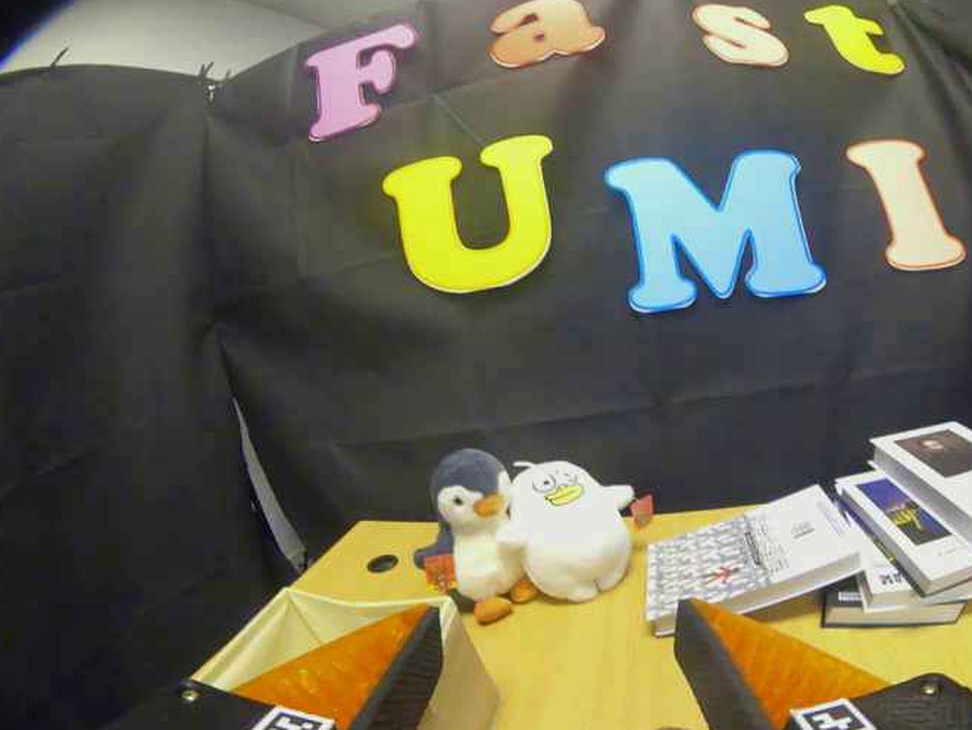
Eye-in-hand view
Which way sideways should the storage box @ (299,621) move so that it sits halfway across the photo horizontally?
right
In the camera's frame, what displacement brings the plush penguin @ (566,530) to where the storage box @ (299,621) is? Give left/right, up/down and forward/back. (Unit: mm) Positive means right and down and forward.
-268, 83, -157
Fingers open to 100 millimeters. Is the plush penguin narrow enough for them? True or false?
false
